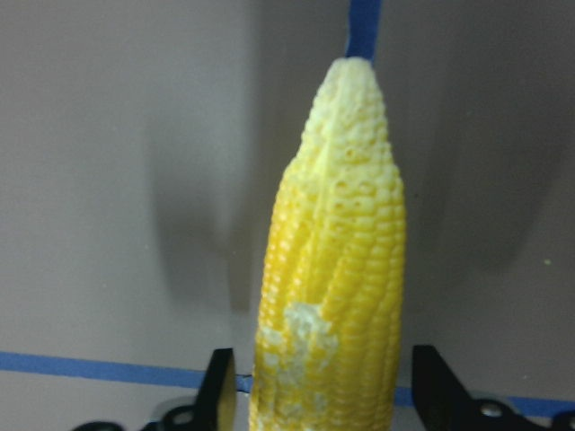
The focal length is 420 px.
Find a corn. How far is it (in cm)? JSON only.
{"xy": [328, 334], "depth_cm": 11.7}
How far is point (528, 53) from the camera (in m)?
0.130
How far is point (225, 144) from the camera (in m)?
0.144
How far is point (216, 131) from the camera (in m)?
0.143
